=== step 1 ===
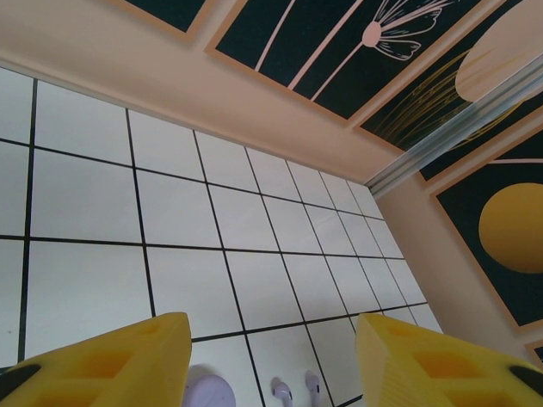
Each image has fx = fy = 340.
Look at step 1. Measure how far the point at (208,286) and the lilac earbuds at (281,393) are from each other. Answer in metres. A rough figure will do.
approx 0.13 metres
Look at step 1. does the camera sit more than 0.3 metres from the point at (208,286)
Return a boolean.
True
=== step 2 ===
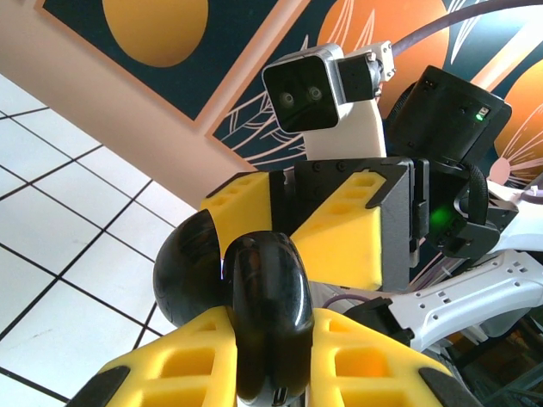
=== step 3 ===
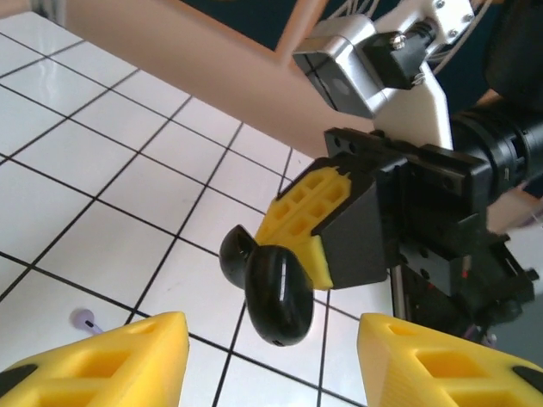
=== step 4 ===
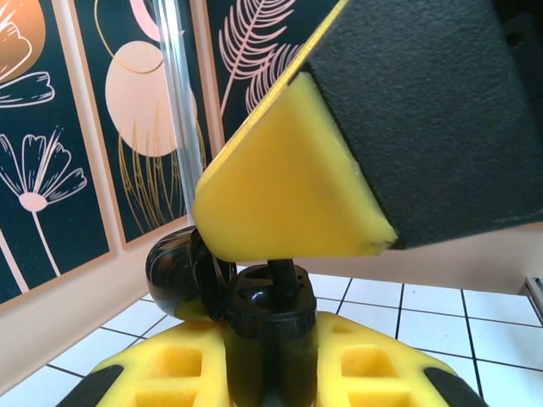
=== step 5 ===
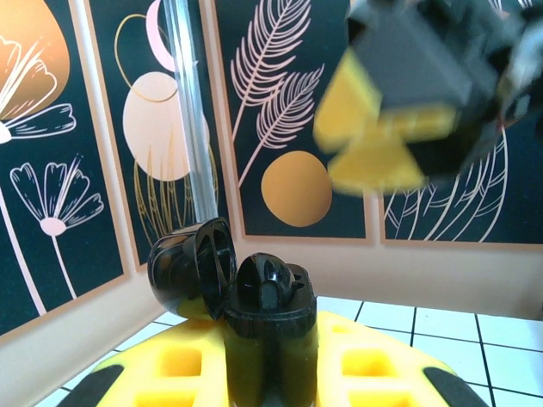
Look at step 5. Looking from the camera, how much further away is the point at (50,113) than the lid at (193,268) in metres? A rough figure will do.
Estimated 0.49 metres.
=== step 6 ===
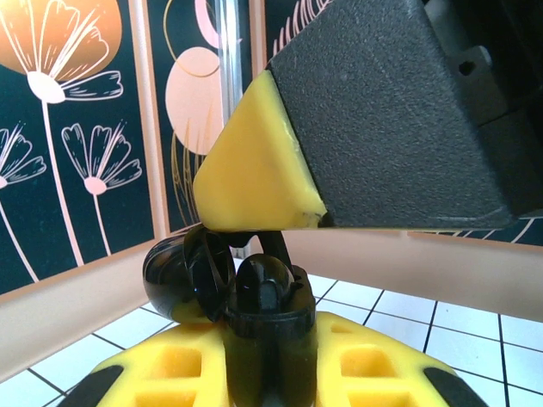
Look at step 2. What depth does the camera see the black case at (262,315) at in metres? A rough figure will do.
Close to 0.07 metres.
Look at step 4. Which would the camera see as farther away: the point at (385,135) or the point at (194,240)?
I think the point at (194,240).
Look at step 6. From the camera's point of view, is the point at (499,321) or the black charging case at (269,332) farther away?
It would be the point at (499,321).
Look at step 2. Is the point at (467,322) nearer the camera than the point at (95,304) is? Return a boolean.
False
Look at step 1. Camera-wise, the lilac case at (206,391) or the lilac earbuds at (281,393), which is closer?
The lilac case is closer to the camera.
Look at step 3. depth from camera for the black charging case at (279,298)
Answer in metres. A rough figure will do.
I'd estimate 0.13 metres.
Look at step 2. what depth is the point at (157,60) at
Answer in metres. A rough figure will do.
0.60 metres, roughly.
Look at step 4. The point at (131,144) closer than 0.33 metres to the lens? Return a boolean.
False
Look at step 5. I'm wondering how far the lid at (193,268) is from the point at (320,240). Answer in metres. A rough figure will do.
It's about 0.74 metres.
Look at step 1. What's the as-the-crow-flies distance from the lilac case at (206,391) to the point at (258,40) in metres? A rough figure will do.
~0.41 metres
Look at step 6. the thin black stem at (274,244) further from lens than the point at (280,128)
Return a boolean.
True
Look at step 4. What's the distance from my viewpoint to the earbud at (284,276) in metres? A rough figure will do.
That's 0.07 metres.
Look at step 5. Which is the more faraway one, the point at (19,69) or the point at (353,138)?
The point at (19,69) is further.
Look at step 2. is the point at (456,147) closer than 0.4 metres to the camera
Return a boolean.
True
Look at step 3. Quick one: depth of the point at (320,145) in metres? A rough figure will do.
Approximately 0.69 metres.
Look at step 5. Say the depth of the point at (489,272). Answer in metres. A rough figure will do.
Estimated at 0.66 metres.
